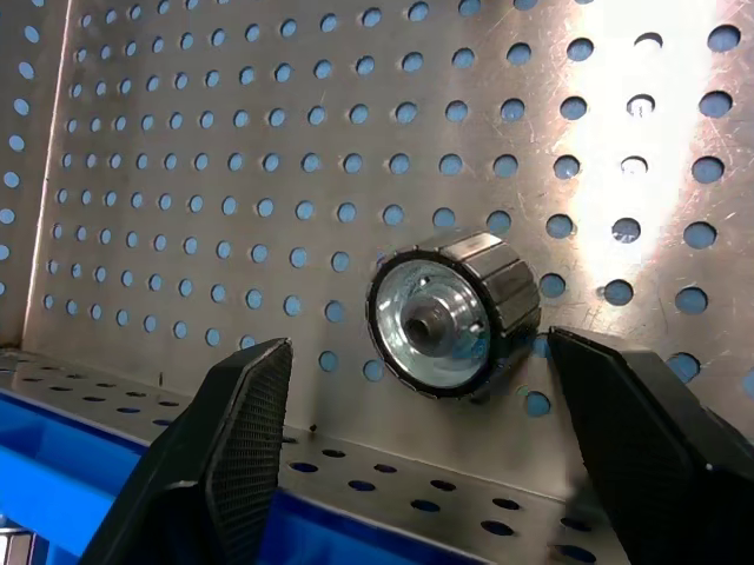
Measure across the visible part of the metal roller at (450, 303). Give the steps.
Real size ≈ 3.7 cm
Edges: (427, 242), (482, 387)
Size in the image = √((482 − 427)² + (387 − 242)²) = 155 px
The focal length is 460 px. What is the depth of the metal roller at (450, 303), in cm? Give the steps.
Depth = focal length × real size / size in the image = 460 × 3.7 / 155 = 11.0 cm
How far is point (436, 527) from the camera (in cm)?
9.3
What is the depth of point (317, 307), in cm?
14.7
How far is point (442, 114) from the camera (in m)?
0.13
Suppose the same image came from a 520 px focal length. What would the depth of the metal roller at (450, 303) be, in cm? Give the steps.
Depth = focal length × real size / size in the image = 520 × 3.7 / 155 = 12.4 cm
